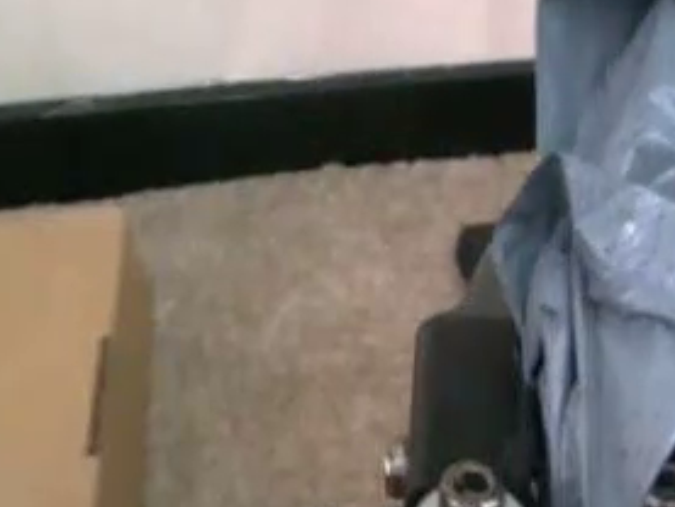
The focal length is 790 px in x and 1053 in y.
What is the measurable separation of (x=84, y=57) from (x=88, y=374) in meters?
0.167

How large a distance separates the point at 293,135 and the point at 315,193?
0.099 feet

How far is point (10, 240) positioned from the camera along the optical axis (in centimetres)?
40.5

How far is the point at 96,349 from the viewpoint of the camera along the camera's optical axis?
36.8 centimetres

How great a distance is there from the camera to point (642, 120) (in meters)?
0.111

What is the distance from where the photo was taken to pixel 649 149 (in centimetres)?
11.0

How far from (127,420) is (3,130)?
175 mm

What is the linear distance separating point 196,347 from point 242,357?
2.6 centimetres

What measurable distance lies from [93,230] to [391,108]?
0.188 m

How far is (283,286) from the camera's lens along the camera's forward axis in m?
0.465

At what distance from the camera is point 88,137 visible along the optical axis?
0.490 metres

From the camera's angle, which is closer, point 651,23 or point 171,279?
point 651,23

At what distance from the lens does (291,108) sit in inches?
19.47

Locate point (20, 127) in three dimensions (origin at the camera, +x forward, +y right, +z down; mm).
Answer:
(483, -177, -53)

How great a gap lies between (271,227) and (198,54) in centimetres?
8.6

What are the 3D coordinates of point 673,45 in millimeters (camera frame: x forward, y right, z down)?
(111, 49, -23)

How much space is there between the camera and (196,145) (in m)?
0.498

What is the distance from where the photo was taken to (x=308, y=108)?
49.5 cm

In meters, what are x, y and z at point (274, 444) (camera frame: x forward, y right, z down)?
(0.409, -0.030, 0.073)
